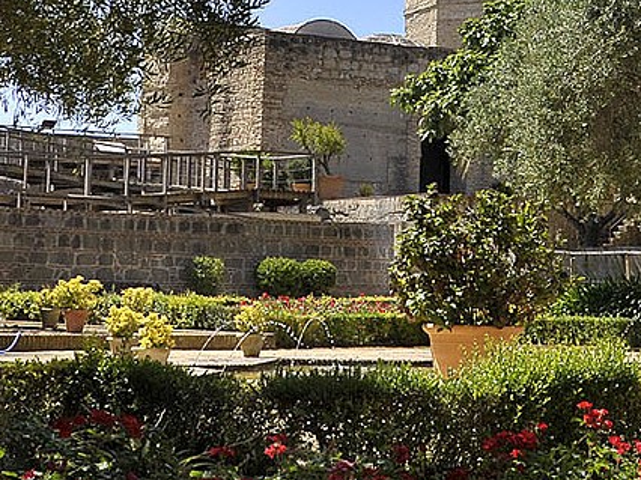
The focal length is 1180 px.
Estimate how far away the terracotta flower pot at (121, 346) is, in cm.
1133.6
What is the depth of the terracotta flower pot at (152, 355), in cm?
1060.9
